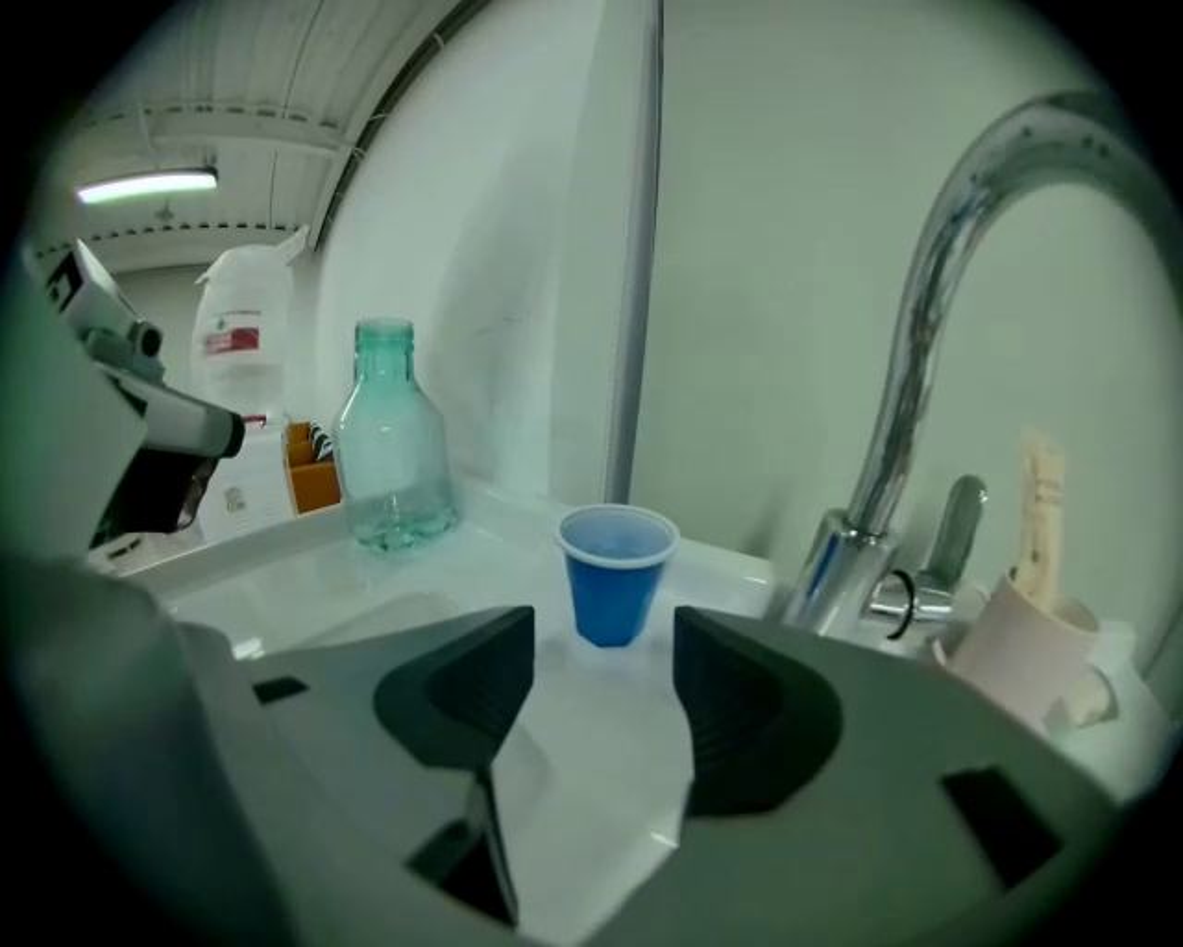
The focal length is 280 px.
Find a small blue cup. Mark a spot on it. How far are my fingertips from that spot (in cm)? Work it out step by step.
Where the fingertips would meet: at (581, 597), depth ≈ 10.7 cm
Small blue cup: at (614, 576), depth ≈ 14.8 cm
Forward = object depth − fingertip depth = 14.8 − 10.7 = 4.1 cm
Right of the fingertips ≈ 1.6 cm
Down from the fingertips ≈ 0.8 cm
Distance = √(forward² + right² + down²) = √(4.1² + 1.6² + 0.8²) = 4.5 cm
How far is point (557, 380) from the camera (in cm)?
27.2
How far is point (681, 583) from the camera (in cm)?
21.7
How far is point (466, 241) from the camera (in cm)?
31.9
